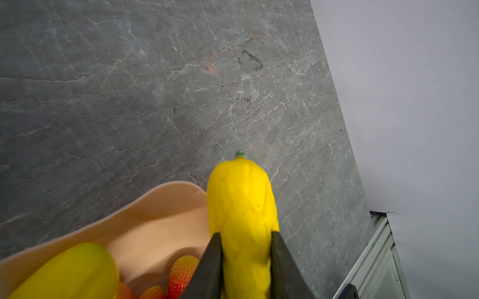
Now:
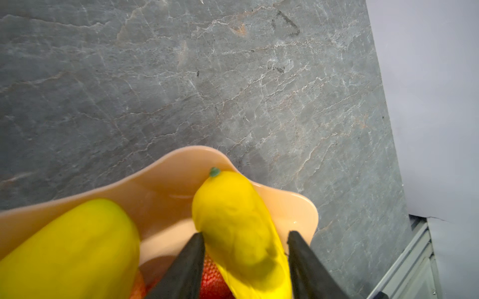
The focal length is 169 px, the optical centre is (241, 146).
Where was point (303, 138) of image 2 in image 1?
[271, 156]
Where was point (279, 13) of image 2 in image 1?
[244, 51]
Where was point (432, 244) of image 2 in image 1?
[393, 235]
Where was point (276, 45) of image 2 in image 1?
[243, 78]
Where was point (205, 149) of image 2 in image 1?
[181, 183]
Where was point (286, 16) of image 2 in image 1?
[250, 53]
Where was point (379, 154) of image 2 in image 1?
[340, 162]
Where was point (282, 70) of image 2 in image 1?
[249, 99]
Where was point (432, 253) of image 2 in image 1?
[393, 244]
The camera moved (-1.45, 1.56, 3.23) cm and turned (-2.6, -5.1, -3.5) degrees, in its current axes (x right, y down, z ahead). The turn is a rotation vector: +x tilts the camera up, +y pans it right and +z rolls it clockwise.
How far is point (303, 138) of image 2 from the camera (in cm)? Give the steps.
Match in image 1: (271, 156)
Lens distortion: small
Corrected for the turn = (271, 156) rotated by (2.6, 5.1, 3.5) degrees = (286, 151)
Parallax in x = 286 - 303 = -17 px
Pixels from centre = 286 - 241 = 45 px
Depth = (focal length · move right - pixels from centre · move ahead) / parallax = (169 · (-1.45) - 45 · 3.23) / (-17) = (-245.05 - 145.35) / (-17) = -390.4 / (-17) = 23.0 cm
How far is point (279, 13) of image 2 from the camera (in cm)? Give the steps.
Match in image 1: (244, 51)
Lens distortion: small, but non-square pixels can throw off triangulation
Estimated depth ≈ 22.6 cm
